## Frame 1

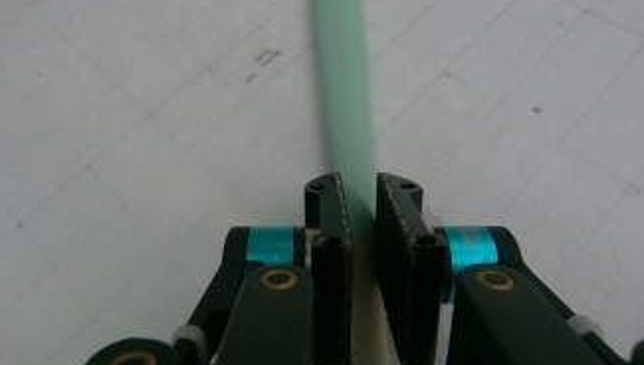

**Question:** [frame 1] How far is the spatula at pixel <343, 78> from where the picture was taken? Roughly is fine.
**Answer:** I'd say 13 cm.

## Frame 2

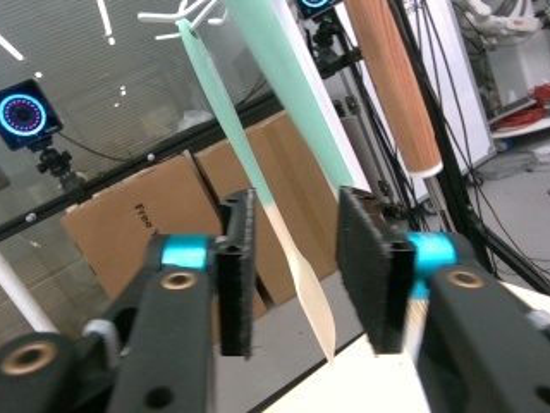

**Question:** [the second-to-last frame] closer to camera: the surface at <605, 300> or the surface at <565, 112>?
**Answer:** Pretty sure it's the surface at <605, 300>.

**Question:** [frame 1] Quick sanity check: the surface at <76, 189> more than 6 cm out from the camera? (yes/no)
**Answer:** yes

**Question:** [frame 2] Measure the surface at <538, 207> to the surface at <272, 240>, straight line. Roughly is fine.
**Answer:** Around 126 cm.

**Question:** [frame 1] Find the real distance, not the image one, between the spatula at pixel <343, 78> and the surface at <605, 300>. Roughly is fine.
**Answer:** Somewhere around 9 cm.

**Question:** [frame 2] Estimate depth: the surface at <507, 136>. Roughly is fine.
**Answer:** About 241 cm from the camera.

